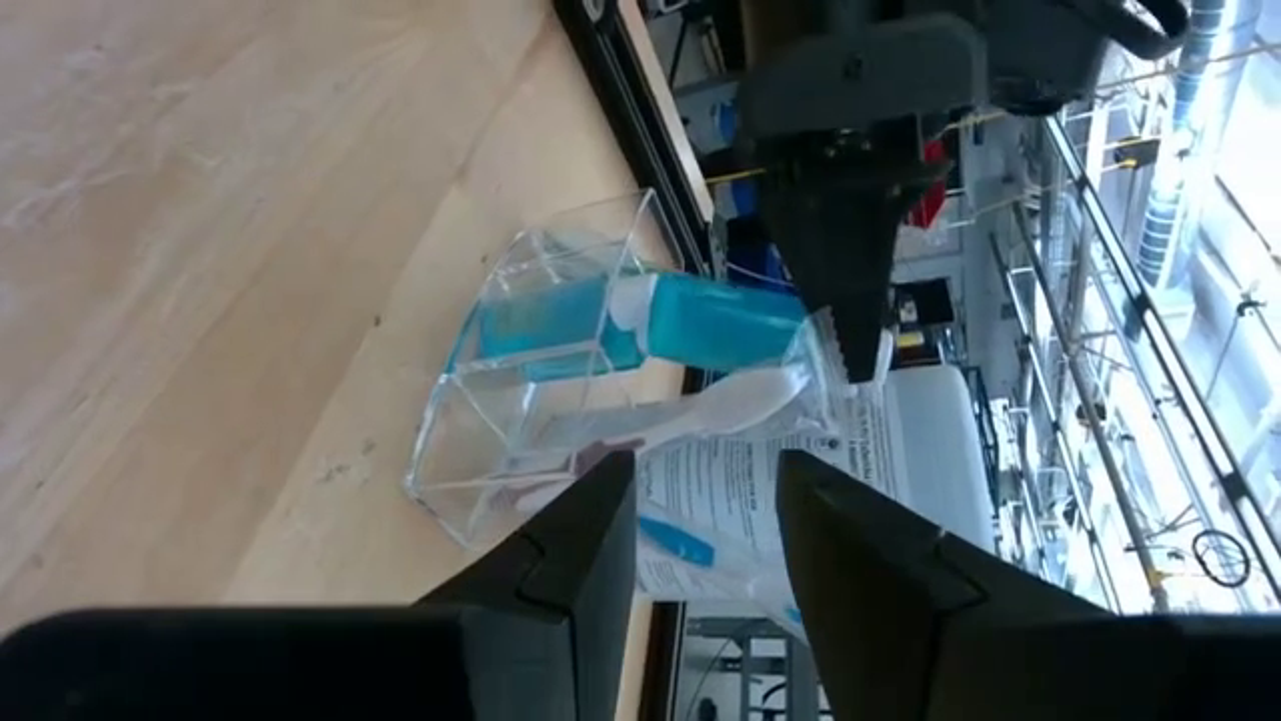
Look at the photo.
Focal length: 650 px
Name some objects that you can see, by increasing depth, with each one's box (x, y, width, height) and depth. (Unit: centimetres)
- blue liquid bottle: [649, 272, 158, 101]; 25.4 cm
- blue liquid bottle: [476, 276, 169, 105]; 28.1 cm
- clear acrylic organizer: [404, 192, 277, 357]; 28.8 cm

